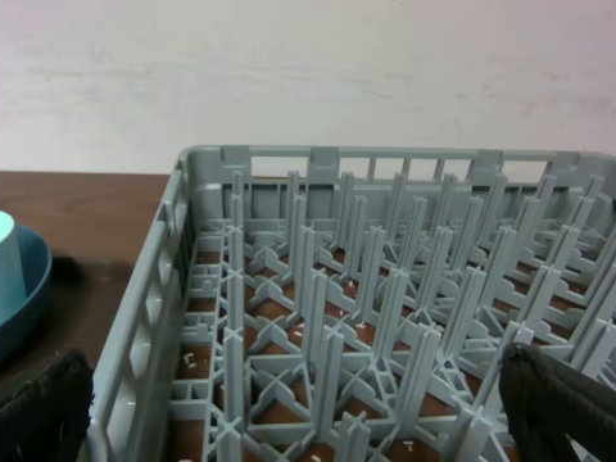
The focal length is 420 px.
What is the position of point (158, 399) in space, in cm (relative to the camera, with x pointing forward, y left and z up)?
(24.1, 8.9, -10.0)

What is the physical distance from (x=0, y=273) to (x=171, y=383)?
0.14 metres

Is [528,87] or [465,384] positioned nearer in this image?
[465,384]

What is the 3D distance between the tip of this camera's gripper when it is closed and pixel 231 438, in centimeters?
15.9

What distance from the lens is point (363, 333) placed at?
0.35m

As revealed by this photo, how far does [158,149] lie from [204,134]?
7.0 cm

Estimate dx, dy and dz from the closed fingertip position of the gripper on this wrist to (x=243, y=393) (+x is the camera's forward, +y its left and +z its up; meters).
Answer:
(0.136, 0.031, -0.056)

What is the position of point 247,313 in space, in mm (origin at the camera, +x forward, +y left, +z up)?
(354, 52, -71)

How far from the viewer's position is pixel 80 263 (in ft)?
1.32

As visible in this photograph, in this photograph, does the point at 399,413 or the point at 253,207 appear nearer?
the point at 399,413

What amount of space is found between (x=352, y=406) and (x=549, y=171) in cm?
34.8

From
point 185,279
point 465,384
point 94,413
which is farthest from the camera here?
point 185,279

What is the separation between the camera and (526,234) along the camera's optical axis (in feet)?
1.47

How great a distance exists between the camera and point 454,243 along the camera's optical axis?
436mm

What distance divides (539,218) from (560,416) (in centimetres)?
44.0

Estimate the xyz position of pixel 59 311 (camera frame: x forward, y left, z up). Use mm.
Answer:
(344, 212, -69)

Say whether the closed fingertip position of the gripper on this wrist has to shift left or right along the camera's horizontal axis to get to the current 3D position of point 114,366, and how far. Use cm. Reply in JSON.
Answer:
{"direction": "left", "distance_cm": 8.1}

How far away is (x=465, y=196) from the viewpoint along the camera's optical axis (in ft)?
1.49

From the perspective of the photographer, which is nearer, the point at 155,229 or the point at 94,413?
the point at 94,413

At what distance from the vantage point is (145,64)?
1.709 ft

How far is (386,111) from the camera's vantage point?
1.899ft

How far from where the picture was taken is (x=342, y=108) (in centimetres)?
57.2

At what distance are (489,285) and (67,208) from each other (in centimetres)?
47.4

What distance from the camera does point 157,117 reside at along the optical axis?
1.821ft

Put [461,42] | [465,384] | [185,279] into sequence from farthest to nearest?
1. [461,42]
2. [185,279]
3. [465,384]

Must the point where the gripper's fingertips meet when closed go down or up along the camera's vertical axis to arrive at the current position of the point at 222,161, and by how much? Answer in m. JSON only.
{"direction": "up", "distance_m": 0.106}

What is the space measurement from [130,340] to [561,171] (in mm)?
464
